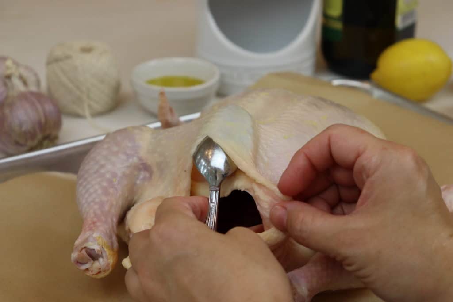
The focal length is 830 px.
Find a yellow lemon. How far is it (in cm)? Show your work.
Pixel: (413, 69)
Endpoints: (371, 74), (451, 67)
Size in pixels = sqrt((451 - 371)^2 + (74 - 67)^2) = 80 px
True size ≈ 8.4 cm
Distance from the camera = focal length * true size / size in pixels = 830 * 8.4 / 80 = 87.2 cm
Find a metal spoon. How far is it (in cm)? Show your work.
Pixel: (213, 173)
Endpoints: (208, 136), (215, 228)
Size in pixels = sqrt((215 - 208)^2 + (228 - 136)^2) = 92 px
True size ≈ 6.5 cm
Distance from the camera = focal length * true size / size in pixels = 830 * 6.5 / 92 = 58.6 cm
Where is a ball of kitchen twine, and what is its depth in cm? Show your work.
Pixel: (83, 78)
Endpoints: (59, 43), (106, 111)
Size in pixels = sqrt((106 - 59)^2 + (111 - 43)^2) = 83 px
True size ≈ 8.4 cm
Distance from the camera = focal length * true size / size in pixels = 830 * 8.4 / 83 = 84.0 cm
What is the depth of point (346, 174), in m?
0.589
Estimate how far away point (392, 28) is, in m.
0.923
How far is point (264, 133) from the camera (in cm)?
61.4
